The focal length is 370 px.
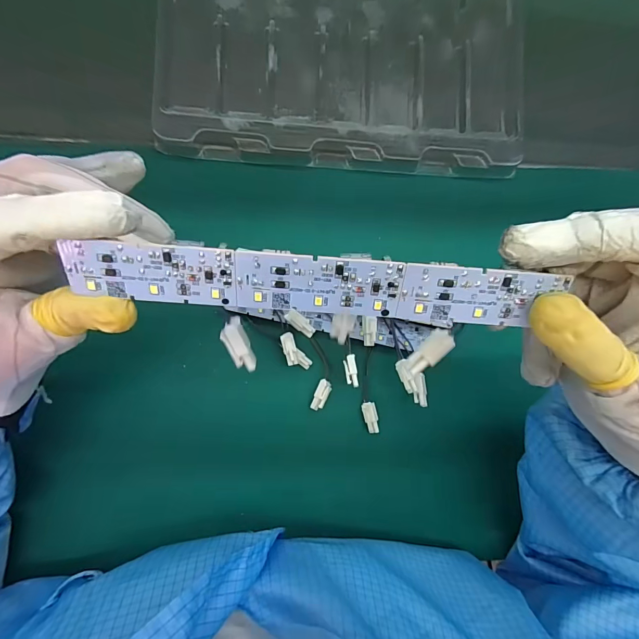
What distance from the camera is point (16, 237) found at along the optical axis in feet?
0.410

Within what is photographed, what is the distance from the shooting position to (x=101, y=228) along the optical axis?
131 mm

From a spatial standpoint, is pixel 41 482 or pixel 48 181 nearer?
pixel 48 181

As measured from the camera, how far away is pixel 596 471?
0.200 m

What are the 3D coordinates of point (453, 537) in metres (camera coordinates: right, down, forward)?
(0.118, 0.191, 0.329)

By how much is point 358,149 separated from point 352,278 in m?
0.216

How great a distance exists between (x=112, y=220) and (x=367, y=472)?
304 millimetres

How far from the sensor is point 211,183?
0.379m

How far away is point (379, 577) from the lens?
9.28 inches

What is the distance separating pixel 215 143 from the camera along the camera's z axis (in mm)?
306

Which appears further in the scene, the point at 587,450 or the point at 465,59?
the point at 465,59

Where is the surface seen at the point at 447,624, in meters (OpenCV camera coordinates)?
(0.076, 0.181, 0.222)

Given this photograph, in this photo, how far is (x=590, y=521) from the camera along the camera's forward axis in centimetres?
22.1

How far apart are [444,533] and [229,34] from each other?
0.472 metres

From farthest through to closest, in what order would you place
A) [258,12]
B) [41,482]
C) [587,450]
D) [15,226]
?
[258,12] > [41,482] > [587,450] > [15,226]

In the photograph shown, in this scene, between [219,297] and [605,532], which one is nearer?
[219,297]

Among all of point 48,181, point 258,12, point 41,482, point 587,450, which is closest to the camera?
point 48,181

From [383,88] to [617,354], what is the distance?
0.301 meters

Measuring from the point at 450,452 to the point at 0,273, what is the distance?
344 mm

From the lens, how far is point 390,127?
1.058 ft

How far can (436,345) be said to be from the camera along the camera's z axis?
0.589 ft

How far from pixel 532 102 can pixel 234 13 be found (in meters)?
0.803

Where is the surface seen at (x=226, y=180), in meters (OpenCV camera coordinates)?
(-0.096, -0.143, 0.387)
